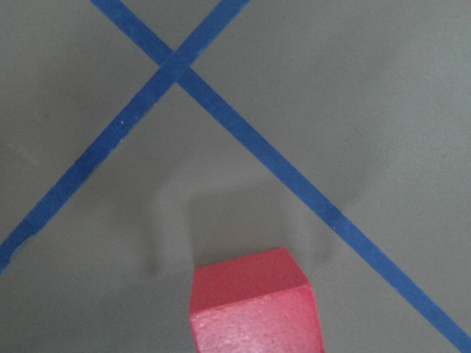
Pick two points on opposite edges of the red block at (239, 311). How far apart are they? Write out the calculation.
Real size ~ 5.1 cm
Opposite edges: (190, 320), (314, 298)
Size in the image = sqrt((314 - 190)**2 + (320 - 298)**2) = 126 px
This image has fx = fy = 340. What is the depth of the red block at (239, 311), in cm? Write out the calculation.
Distance from the camera = focal length * real size / size in the image = 340 * 5.1 / 126 = 13.8 cm
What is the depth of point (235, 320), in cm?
13.7
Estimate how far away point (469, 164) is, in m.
0.183
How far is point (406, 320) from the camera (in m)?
0.193
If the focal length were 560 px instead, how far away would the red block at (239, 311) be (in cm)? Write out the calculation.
Distance from the camera = focal length * real size / size in the image = 560 * 5.1 / 126 = 22.7 cm
